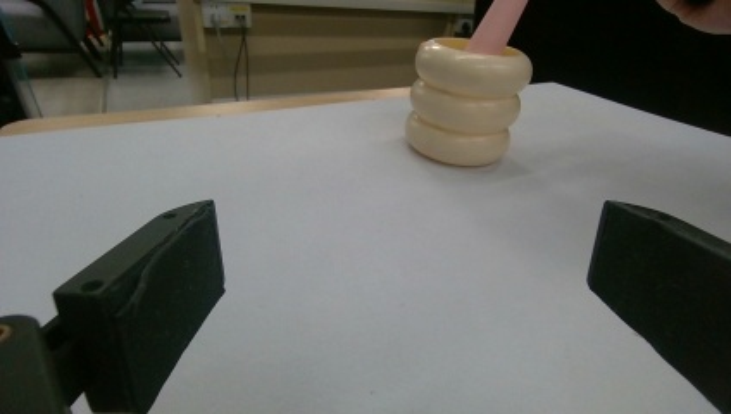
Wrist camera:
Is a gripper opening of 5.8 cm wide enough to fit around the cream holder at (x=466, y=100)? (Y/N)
N
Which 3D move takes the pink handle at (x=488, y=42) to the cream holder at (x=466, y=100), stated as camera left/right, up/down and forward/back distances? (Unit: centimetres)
left: 1.8 cm, then down: 4.8 cm, then forward: 0.4 cm
